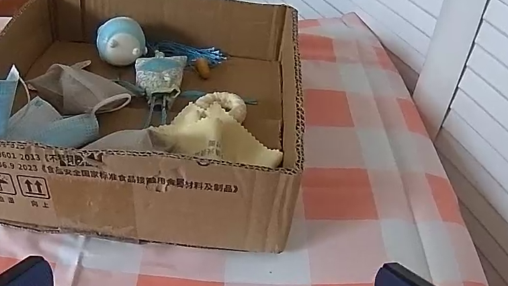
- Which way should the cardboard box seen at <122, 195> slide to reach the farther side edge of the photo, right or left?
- right
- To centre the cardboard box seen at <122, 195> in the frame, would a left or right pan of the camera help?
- left
